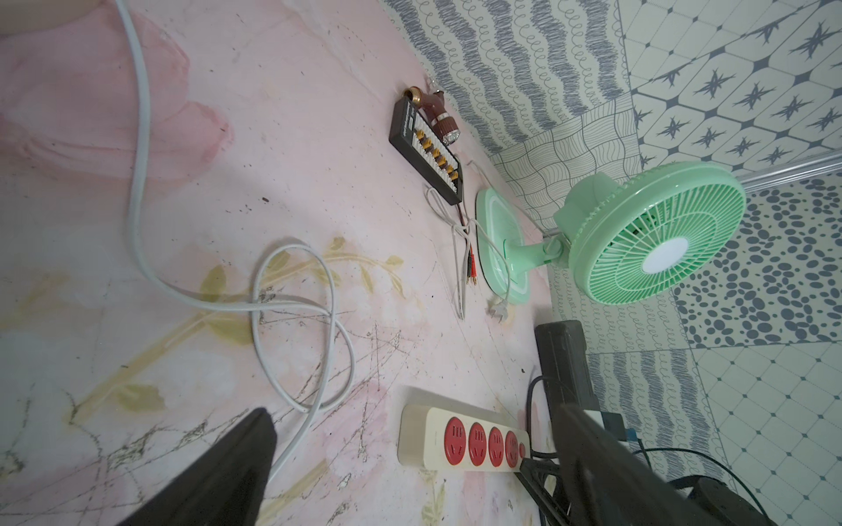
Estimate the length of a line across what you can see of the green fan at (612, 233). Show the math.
Real size: about 19.5 cm
Edge pixels: (605, 175), (622, 304)
Apparent size = sqrt((622 - 605)^2 + (304 - 175)^2) = 130 px
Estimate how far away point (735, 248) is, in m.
0.675
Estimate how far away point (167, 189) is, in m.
0.170
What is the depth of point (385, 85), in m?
0.376
